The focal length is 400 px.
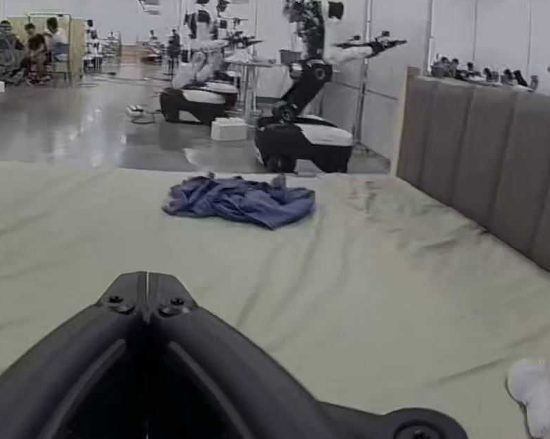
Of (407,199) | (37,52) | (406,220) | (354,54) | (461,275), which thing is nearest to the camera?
(461,275)

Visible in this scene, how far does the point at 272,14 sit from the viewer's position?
5.766 meters

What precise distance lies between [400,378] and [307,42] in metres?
2.650

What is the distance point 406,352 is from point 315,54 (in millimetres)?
2538

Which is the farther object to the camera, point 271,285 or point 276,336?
point 271,285

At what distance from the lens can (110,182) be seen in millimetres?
999

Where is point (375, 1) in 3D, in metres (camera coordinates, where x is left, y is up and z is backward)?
(-1.011, 1.830, -3.171)

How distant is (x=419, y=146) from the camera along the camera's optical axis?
4.105 ft

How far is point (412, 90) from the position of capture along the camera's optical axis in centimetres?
125.7

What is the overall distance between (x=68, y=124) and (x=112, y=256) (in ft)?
11.781

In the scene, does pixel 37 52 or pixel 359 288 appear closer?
pixel 359 288

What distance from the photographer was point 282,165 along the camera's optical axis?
109.84 inches

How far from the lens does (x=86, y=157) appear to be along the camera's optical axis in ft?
8.914

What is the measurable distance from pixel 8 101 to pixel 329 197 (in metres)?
5.060

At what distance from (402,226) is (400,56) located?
7.991 feet

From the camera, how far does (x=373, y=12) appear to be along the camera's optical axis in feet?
10.660

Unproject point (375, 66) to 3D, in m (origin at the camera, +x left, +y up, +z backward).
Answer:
(-0.953, 1.289, -3.371)

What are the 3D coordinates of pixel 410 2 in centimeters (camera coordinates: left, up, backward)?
(-113.1, 152.8, -267.1)

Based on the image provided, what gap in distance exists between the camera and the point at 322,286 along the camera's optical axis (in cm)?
70.0

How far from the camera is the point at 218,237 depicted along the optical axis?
32.02 inches

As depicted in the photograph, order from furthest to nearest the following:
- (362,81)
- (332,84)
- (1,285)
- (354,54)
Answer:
1. (332,84)
2. (362,81)
3. (354,54)
4. (1,285)

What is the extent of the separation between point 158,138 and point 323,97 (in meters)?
2.053

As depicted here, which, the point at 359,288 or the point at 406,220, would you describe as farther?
the point at 406,220
